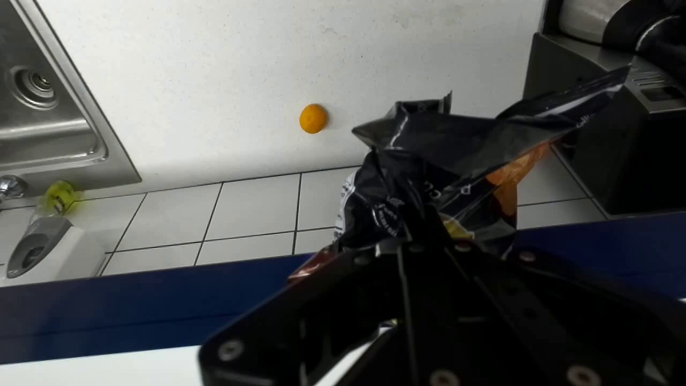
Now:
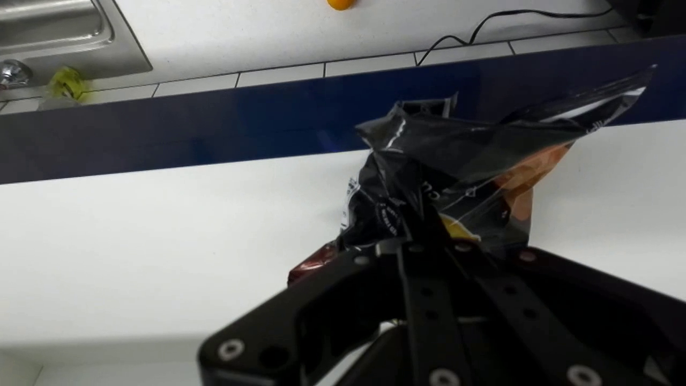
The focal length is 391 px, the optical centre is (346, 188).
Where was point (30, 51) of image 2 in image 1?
[27, 167]
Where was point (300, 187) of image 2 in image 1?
hidden
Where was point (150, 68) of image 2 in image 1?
[139, 180]
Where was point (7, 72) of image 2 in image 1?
[4, 186]
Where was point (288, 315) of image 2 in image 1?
on the gripper
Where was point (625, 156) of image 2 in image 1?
hidden
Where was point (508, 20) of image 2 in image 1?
hidden
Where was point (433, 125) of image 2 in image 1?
moved
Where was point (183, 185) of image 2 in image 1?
[151, 363]
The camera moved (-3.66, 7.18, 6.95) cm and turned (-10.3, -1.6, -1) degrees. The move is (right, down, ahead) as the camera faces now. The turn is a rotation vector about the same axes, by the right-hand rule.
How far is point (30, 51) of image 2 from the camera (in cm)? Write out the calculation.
Match in image 1: (27, 167)
Lens distortion: small
With the camera's turn undone = (27, 167) rotated by (10.3, 1.6, 1) degrees = (37, 91)
Parallax in y = 91 - 51 = 40 px
Pixels from centre = 91 - 188 = -97 px
Depth = (focal length × move down - pixels from centre × move ahead) / parallax = (391 × 7.18 - (-97) × 6.95) / 40 = (2807.38 - (-674.15)) / 40 = 3481.53 / 40 = 87.0 cm
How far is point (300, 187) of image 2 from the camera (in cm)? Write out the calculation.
Match in image 1: hidden, so can't triangulate
Estimated depth ≈ 23.2 cm
